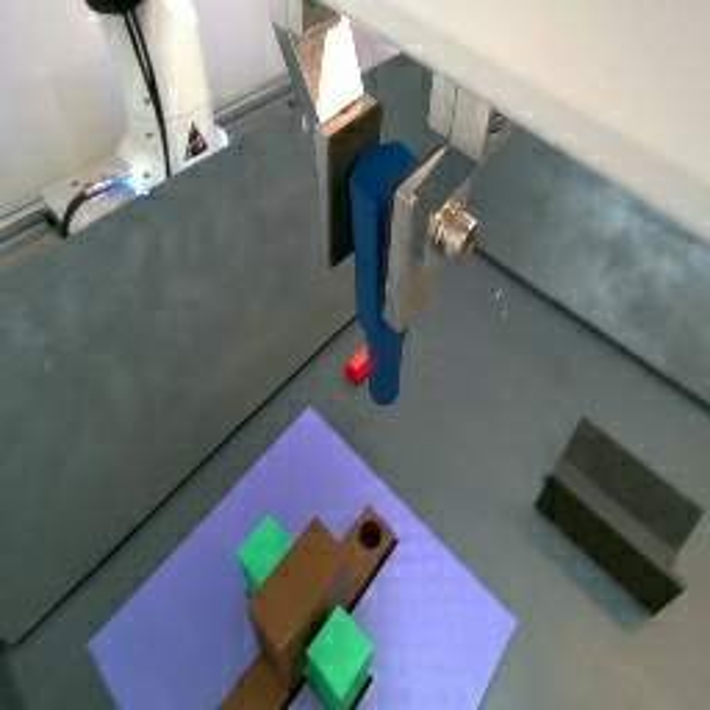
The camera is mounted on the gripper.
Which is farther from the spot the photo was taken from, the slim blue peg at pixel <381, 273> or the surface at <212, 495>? the surface at <212, 495>
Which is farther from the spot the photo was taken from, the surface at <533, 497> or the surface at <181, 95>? the surface at <181, 95>
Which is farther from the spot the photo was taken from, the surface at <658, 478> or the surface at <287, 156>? the surface at <287, 156>
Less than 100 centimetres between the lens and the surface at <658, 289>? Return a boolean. true
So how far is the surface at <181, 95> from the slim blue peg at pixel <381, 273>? 50.8 centimetres
